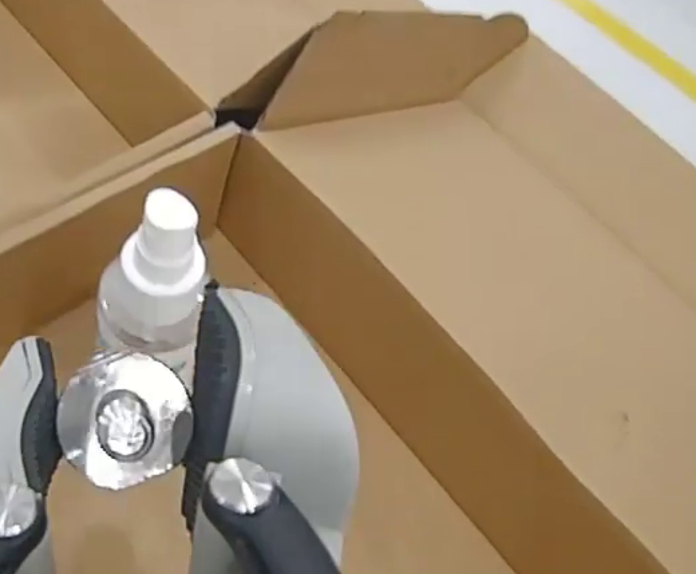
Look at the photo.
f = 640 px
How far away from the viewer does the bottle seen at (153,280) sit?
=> The depth is 18.6 cm.
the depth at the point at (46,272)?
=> Roughly 25.9 cm from the viewpoint.
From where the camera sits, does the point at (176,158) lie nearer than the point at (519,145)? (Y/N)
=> Y.
